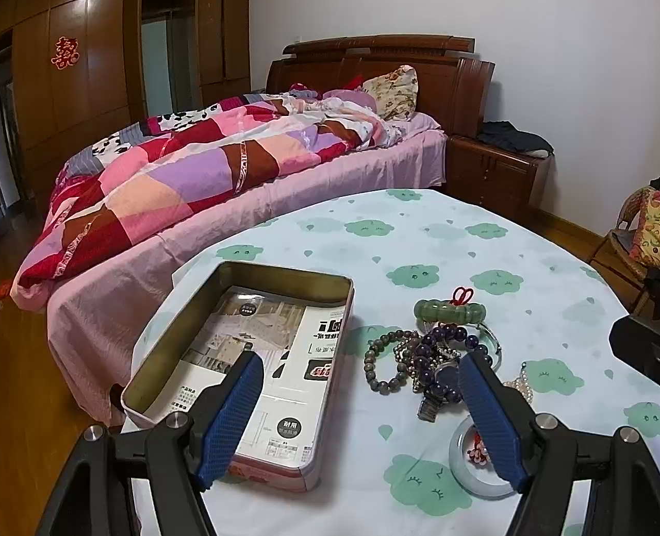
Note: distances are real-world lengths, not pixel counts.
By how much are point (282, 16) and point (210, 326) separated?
3331 millimetres

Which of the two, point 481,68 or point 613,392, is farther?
point 481,68

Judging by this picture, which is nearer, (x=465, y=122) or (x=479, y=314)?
(x=479, y=314)

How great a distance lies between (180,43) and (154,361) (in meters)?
3.866

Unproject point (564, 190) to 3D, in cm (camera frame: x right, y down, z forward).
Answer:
(139.2, -47.7, 148.0)

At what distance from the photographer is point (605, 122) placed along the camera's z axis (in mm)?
1105

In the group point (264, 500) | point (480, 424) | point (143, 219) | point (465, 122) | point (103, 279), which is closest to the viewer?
point (480, 424)

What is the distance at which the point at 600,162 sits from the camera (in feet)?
4.019

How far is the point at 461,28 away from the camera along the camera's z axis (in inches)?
56.78

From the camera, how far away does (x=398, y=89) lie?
1.635 m

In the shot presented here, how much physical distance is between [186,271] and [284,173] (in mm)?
739

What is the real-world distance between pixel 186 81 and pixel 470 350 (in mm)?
3734

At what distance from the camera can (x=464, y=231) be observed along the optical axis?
0.452 meters

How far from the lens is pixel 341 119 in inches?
55.20

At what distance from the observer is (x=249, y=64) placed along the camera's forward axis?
306.3cm

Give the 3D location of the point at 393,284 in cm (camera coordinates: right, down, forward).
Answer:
(7.5, 1.9, 37.1)

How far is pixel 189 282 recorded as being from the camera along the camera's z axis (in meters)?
0.379

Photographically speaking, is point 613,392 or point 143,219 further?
point 143,219

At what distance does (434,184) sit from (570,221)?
0.923m

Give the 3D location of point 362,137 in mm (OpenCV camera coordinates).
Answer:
(136, -585, 1333)

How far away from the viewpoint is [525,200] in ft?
4.476

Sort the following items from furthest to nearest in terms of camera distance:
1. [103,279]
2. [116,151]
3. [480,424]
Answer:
[116,151]
[103,279]
[480,424]

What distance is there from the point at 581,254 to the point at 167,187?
2.002 meters
